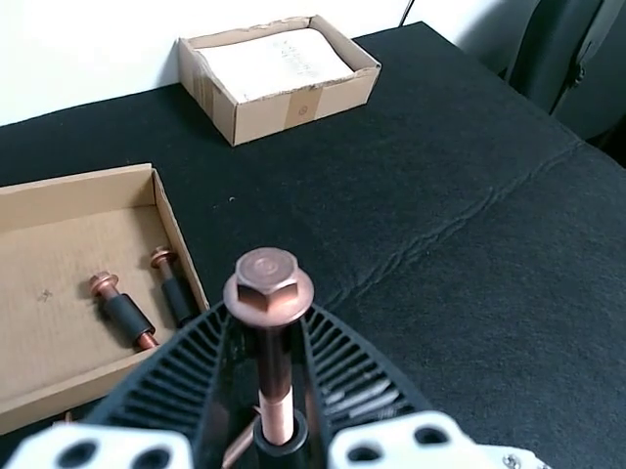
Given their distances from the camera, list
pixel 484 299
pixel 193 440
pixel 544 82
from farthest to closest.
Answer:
pixel 544 82
pixel 484 299
pixel 193 440

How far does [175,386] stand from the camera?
0.294 ft

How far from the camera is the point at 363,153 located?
0.463 meters

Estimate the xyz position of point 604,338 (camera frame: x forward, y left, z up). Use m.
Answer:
(0.383, -0.260, -0.096)

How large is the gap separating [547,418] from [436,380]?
8.6 centimetres

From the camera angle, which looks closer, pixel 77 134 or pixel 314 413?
pixel 314 413

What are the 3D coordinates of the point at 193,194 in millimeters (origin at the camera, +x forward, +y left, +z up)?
(378, 93, 27)

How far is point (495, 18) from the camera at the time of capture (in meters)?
0.756

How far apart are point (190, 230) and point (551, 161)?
42.5cm

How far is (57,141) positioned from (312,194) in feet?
0.736

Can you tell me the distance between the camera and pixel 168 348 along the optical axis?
0.324 feet

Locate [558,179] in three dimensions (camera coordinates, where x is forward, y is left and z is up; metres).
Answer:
(0.506, -0.290, 0.054)

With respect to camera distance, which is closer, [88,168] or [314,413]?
[314,413]

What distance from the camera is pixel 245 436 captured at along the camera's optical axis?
0.897 feet

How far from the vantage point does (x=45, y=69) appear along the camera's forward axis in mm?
367

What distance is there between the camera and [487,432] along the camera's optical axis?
31.3 centimetres

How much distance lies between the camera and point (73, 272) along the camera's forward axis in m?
0.306

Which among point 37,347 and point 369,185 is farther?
point 369,185

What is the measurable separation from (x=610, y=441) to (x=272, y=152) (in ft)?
1.189

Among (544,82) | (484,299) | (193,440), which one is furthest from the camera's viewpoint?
(544,82)

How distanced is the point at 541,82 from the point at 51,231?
2.165 ft

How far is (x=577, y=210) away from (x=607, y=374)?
0.188m

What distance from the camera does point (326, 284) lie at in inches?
14.02
